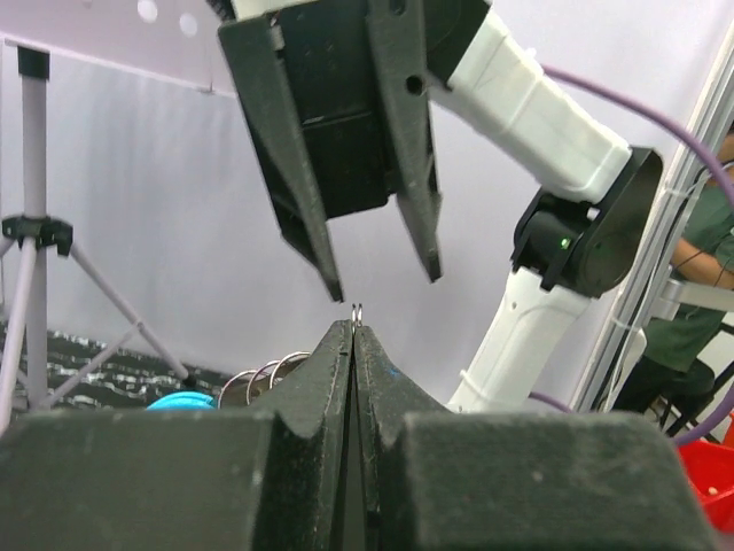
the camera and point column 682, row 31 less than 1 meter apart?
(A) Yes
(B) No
(A)

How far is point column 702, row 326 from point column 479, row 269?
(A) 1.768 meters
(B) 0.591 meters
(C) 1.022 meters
(C)

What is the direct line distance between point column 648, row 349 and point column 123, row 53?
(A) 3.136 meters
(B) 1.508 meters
(B)

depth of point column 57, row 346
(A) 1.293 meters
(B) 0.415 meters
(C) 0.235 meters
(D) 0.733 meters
(D)

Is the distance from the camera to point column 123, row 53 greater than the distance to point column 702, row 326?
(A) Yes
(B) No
(B)

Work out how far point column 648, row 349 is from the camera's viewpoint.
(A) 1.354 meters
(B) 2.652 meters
(A)

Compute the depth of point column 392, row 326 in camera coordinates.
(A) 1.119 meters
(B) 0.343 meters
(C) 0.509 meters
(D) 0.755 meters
(D)

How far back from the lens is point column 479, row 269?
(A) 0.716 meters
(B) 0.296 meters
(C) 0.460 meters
(A)

